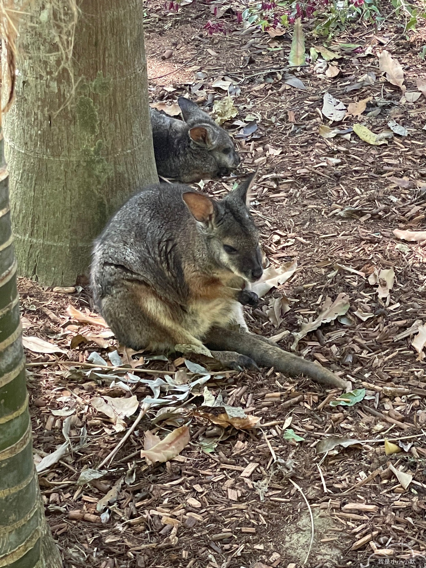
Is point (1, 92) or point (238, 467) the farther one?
point (238, 467)

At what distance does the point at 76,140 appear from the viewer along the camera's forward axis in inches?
169

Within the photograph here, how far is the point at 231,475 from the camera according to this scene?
10.4ft

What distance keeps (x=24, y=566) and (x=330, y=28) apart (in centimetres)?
676

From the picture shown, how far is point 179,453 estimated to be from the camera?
3318 millimetres

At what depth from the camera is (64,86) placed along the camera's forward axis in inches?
163

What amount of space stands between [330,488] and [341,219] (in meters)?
2.56

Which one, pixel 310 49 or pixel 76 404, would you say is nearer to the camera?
pixel 76 404

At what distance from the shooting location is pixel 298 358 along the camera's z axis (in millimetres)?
3801

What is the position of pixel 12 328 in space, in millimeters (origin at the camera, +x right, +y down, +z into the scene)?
(-603, 135, 2066)

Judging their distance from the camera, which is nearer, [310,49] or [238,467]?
[238,467]

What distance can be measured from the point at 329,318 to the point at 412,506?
1489mm

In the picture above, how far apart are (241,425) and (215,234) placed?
1314 millimetres

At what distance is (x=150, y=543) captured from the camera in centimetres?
282

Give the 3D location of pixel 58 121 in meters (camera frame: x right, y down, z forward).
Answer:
(-0.95, -1.01, 4.24)

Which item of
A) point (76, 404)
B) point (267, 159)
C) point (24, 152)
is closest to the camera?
point (76, 404)

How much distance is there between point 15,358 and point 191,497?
4.30 ft

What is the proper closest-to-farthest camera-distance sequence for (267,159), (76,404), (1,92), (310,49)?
(1,92), (76,404), (267,159), (310,49)

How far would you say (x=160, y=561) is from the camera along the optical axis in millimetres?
2746

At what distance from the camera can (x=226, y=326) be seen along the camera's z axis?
432 centimetres

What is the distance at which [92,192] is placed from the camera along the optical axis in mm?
4469

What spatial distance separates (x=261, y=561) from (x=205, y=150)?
4.41 m

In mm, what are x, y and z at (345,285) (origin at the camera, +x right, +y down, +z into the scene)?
(863, 9, 4472)
